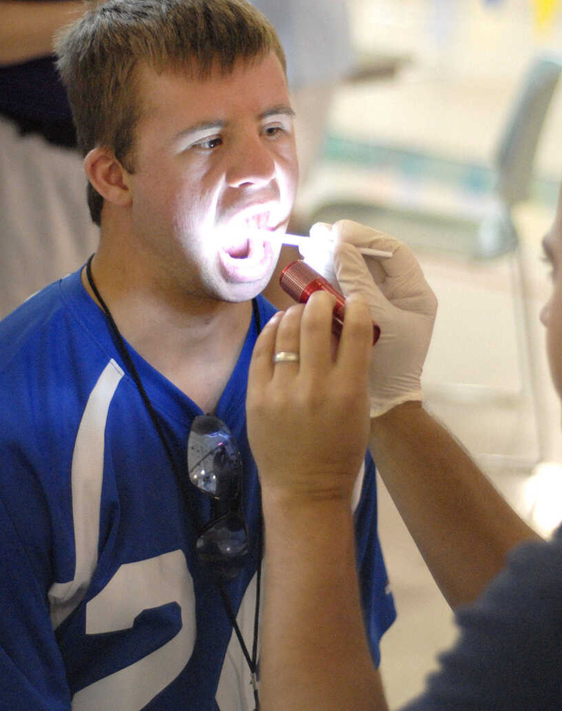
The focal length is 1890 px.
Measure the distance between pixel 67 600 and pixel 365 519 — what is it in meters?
0.57

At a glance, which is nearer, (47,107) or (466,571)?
(466,571)

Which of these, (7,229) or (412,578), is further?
(412,578)

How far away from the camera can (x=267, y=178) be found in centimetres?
233

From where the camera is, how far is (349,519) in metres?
1.96

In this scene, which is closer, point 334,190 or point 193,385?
point 193,385

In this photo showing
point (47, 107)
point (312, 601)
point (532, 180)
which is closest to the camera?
point (312, 601)

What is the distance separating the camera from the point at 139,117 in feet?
7.59

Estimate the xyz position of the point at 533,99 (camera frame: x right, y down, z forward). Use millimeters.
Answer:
(775, -785, 5797)

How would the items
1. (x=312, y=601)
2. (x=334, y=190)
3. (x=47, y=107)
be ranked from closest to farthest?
(x=312, y=601) → (x=47, y=107) → (x=334, y=190)

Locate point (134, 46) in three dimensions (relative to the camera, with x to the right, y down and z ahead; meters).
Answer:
(-0.18, -0.37, 2.28)

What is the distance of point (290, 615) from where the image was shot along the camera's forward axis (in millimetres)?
1870

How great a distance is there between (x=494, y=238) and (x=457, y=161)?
545 cm

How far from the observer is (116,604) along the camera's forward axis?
2222 mm

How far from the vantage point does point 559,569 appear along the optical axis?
56.6 inches

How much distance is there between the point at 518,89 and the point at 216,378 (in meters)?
11.8

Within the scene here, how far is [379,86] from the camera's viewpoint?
13.7m

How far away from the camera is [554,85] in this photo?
5.78 meters

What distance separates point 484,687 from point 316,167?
8.95 meters

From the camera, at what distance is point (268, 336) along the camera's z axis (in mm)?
2055

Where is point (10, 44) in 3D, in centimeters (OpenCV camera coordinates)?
(-47, -54, 330)

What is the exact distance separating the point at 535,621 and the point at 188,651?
0.99 meters

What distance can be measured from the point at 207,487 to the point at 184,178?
0.38 metres
